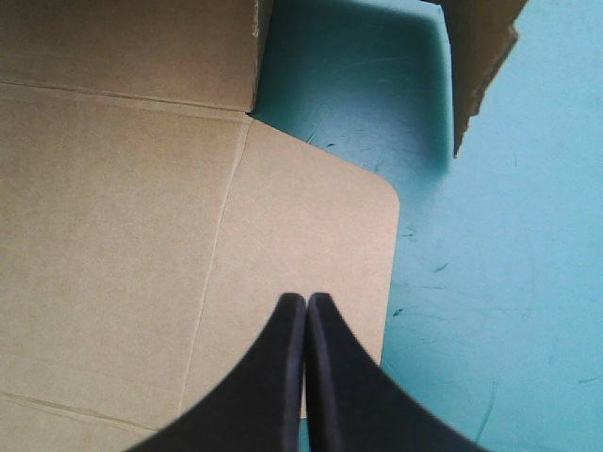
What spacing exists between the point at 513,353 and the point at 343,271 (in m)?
0.091

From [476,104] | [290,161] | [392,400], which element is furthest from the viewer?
[290,161]

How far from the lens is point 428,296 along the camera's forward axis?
24.1 centimetres

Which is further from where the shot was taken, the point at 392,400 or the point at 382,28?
the point at 382,28

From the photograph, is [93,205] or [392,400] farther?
[93,205]

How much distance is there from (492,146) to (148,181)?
196mm

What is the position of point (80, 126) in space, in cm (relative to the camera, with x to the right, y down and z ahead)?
(-13.4, -4.7, 28.6)

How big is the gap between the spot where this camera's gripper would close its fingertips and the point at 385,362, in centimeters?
13.0

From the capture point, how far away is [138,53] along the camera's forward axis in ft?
0.969

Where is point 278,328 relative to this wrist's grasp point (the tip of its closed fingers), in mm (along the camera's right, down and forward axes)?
(-6, -6, -25)

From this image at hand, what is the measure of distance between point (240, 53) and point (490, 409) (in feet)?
0.782

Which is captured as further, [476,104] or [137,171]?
[137,171]

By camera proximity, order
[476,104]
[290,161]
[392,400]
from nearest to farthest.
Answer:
[392,400]
[476,104]
[290,161]

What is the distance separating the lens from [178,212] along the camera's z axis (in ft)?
0.870

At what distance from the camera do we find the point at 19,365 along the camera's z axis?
0.822 feet

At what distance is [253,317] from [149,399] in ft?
0.218

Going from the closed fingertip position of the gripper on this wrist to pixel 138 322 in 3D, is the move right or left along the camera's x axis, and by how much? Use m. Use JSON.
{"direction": "left", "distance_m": 0.088}

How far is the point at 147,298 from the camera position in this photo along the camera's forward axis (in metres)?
0.254

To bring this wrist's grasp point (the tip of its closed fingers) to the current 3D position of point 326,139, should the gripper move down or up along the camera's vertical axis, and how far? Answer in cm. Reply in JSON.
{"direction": "up", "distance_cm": 6.9}

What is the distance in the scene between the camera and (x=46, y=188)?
0.912ft

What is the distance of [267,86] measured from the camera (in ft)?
0.922

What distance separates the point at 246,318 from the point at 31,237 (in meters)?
0.135

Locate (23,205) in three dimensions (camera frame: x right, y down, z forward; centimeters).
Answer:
(-16.3, 0.1, 27.7)

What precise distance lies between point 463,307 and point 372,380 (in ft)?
0.575

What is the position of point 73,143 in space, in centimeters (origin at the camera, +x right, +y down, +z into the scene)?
(-13.7, -3.7, 28.4)

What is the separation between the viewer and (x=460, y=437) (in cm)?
6.4

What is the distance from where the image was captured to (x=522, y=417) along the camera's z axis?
0.734ft
